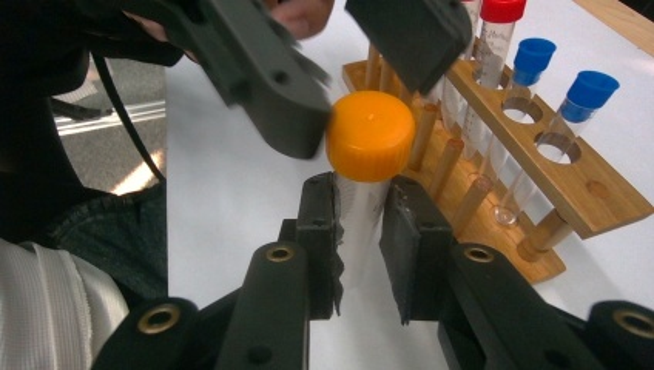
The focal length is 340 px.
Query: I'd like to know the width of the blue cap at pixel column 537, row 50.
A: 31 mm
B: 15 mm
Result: B
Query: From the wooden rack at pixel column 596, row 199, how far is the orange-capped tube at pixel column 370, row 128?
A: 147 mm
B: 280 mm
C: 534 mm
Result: A
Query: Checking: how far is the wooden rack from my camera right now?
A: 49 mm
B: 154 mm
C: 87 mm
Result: B
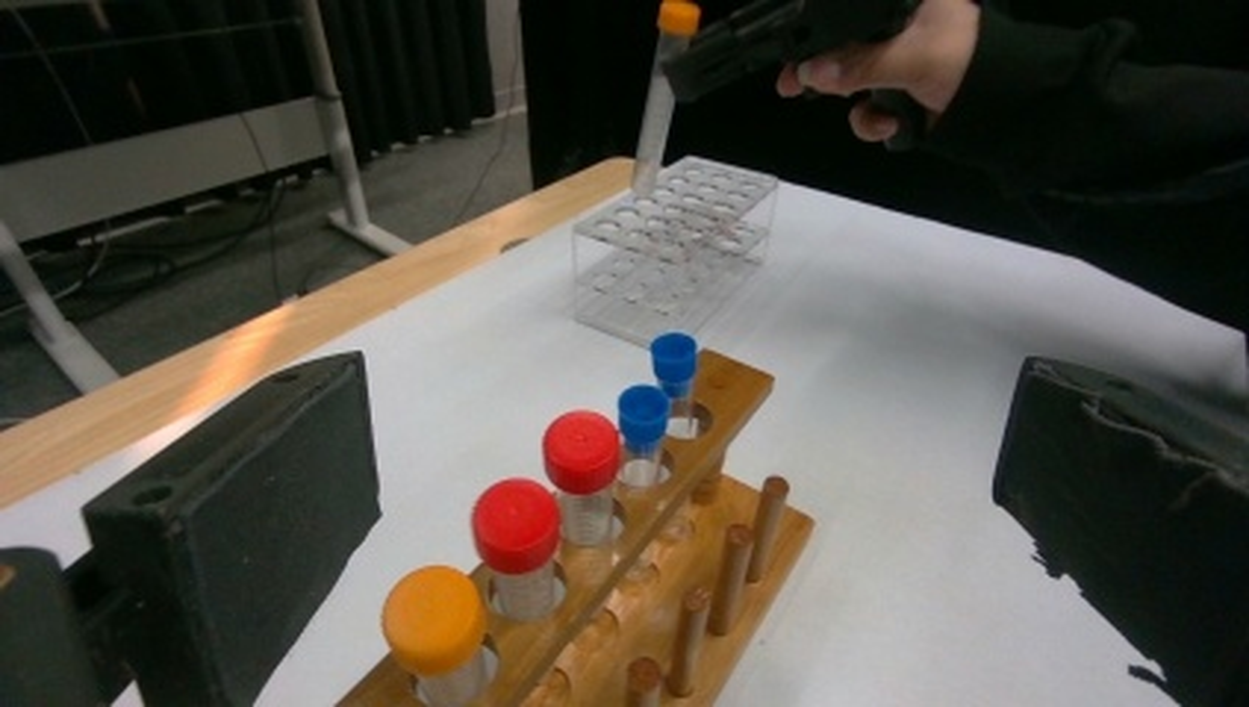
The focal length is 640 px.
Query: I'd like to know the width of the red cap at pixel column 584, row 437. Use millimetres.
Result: 19 mm
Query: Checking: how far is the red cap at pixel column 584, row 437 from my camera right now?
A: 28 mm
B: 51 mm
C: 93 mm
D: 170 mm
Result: D
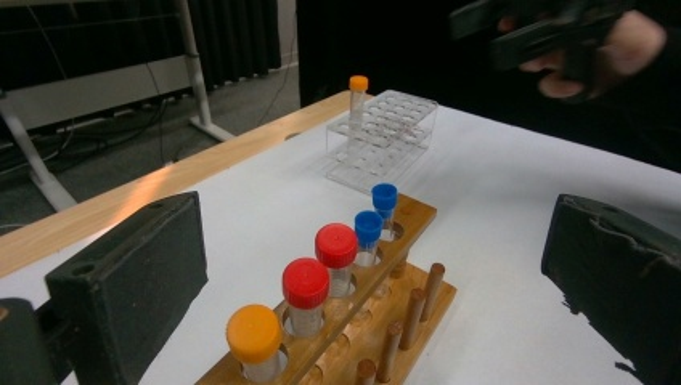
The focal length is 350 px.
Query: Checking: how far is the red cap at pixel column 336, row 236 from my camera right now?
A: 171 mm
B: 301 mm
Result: A
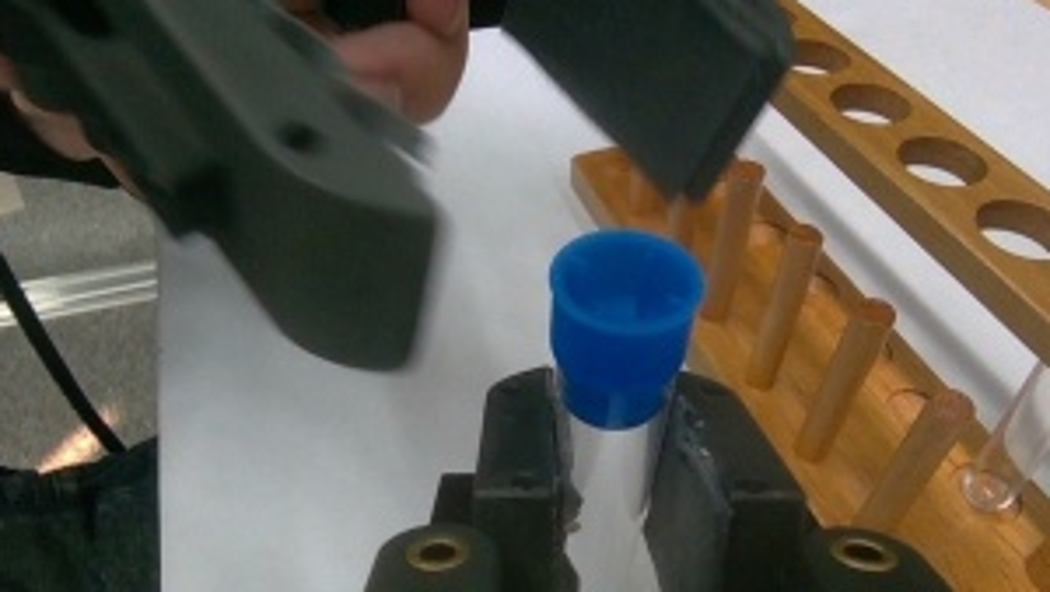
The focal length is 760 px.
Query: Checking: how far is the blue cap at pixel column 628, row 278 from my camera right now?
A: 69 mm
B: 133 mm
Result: A
